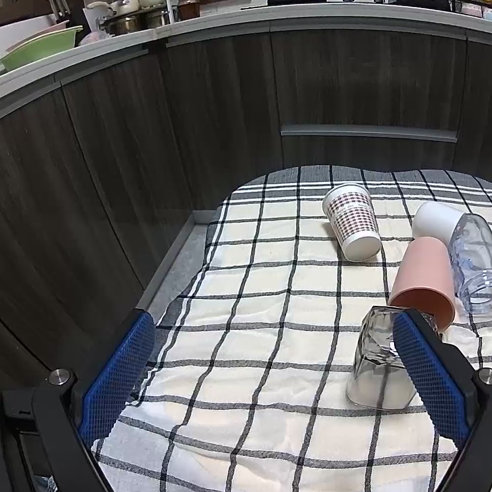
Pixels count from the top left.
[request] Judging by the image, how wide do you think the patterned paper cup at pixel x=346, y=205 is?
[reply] Roughly 6.0 centimeters
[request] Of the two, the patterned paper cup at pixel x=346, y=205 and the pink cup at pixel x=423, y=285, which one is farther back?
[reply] The patterned paper cup
